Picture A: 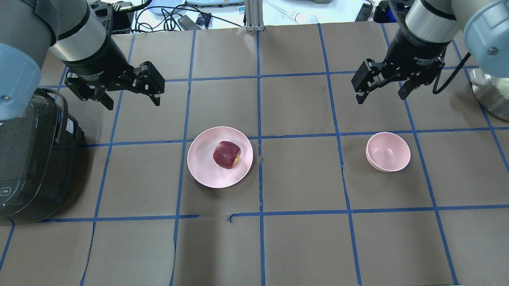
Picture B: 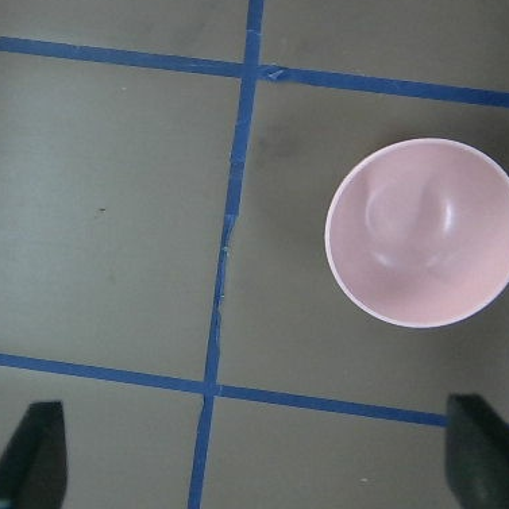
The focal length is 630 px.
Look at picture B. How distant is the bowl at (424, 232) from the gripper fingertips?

309 mm

